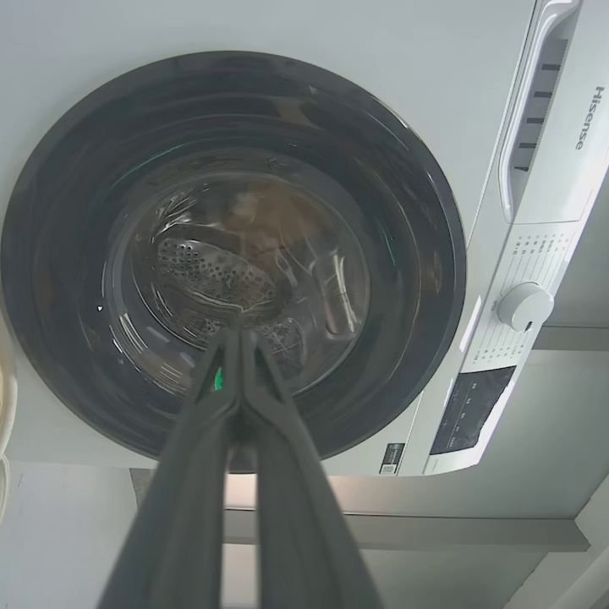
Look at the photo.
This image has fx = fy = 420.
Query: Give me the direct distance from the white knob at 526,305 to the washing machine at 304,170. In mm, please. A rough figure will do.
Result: 288 mm
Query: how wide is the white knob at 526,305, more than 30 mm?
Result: yes
